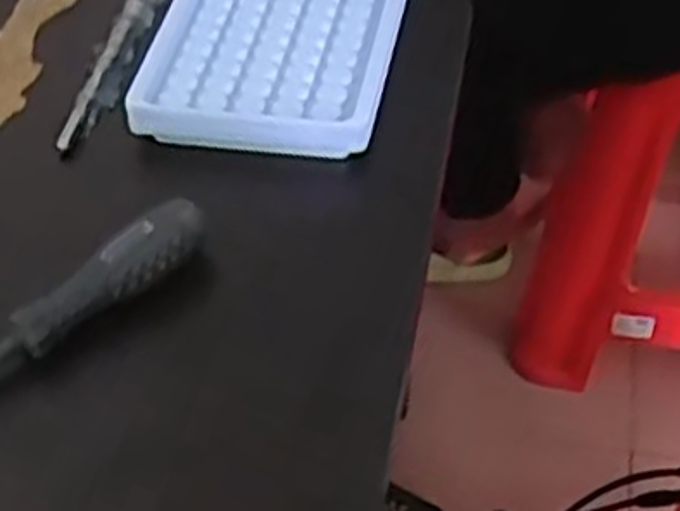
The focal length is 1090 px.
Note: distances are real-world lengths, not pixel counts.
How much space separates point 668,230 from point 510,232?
0.212 metres

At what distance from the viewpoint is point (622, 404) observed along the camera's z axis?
1.221m

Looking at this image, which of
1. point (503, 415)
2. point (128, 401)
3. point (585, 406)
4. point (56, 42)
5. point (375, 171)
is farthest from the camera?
point (503, 415)

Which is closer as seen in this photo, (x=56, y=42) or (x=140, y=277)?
(x=140, y=277)

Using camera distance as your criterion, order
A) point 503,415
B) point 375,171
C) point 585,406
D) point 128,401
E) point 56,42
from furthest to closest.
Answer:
point 503,415
point 585,406
point 56,42
point 375,171
point 128,401

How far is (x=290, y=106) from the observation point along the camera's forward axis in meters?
0.434

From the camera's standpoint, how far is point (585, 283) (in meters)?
1.521

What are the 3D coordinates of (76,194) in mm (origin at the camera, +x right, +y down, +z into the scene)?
(-106, -25, 437)

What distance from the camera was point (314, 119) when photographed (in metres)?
0.428

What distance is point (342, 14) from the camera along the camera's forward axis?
0.478 metres

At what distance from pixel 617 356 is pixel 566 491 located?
0.740 feet

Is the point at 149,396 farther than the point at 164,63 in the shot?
No

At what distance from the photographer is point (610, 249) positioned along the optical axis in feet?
4.826

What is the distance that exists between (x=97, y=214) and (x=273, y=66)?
0.095m

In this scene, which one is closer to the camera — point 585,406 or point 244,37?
point 244,37

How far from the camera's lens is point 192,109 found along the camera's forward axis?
1.420 ft

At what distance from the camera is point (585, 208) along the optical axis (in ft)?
4.511

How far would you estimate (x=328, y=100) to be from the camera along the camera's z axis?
43.8cm

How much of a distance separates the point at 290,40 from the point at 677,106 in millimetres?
826

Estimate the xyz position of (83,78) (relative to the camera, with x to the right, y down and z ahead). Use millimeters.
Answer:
(-112, -78, 478)

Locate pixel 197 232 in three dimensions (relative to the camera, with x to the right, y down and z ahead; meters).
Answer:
(-0.051, -0.008, 0.389)

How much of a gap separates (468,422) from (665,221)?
0.356 metres

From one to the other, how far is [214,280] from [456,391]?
1.063 meters
